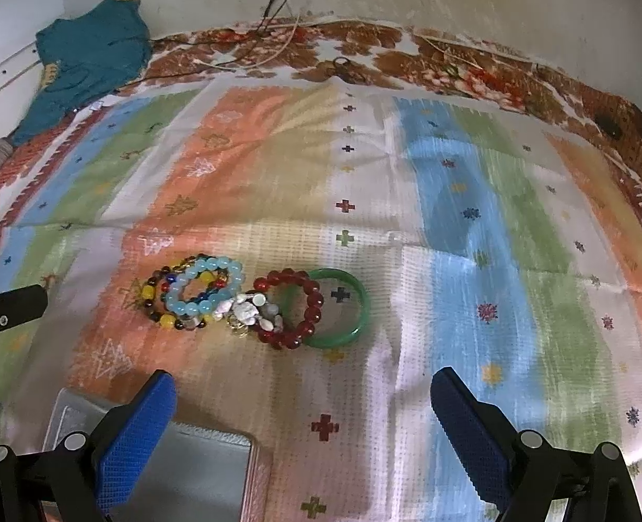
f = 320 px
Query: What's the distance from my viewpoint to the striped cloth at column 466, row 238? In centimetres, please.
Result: 30.9 cm
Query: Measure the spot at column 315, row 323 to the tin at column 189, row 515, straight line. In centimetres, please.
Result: 17.5 cm
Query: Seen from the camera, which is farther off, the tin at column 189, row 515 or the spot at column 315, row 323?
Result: The spot at column 315, row 323
